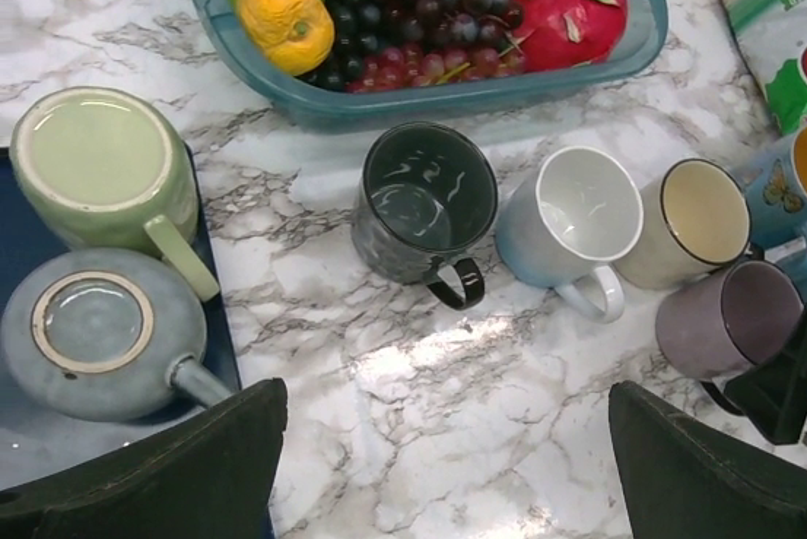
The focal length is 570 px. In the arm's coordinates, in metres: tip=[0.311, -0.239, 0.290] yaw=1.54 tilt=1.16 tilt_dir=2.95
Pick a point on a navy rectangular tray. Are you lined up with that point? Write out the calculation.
Navy rectangular tray: at (69, 441)
Where the gripper would land if lowered vertically: (326, 445)
Gap right in the image ≈ -0.155 m
Gap up in the image ≈ -0.001 m
Image right, in the arm's axes = (cos(yaw), sin(yaw)) = (cos(1.54), sin(1.54)) = (0.031, 1.000)
Image up, in the arm's axes = (-sin(yaw), cos(yaw)) = (-1.000, 0.031)
Move = gap right × image right + gap up × image up = -0.155 × (0.031, 1.000) + (-0.001) × (-1.000, 0.031) = (-0.004, -0.155) m
Target = tip + move = (0.311, -0.239) + (-0.004, -0.155) = (0.307, -0.394) m
Length of the move = √((-0.004)² + (-0.155)²) = 0.155 m
Lined up (within 0.02 m)? 0.155 ≥ 0.02, so no
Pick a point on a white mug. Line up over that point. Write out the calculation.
White mug: at (698, 225)
Where the gripper would land if lowered vertically: (326, 445)
Gap right in the image ≈ 0.283 m
Gap up in the image ≈ 0.181 m
Image right, in the arm's axes = (cos(yaw), sin(yaw)) = (cos(1.54), sin(1.54)) = (0.031, 1.000)
Image up, in the arm's axes = (-sin(yaw), cos(yaw)) = (-1.000, 0.031)
Move = gap right × image right + gap up × image up = 0.283 × (0.031, 1.000) + 0.181 × (-1.000, 0.031) = (-0.172, 0.289) m
Target = tip + move = (0.311, -0.239) + (-0.172, 0.289) = (0.139, 0.050) m
Length of the move = √((-0.172)² + 0.289²) = 0.336 m
Lined up before moving (within 0.02 m)? 0.336 ≥ 0.02, so no
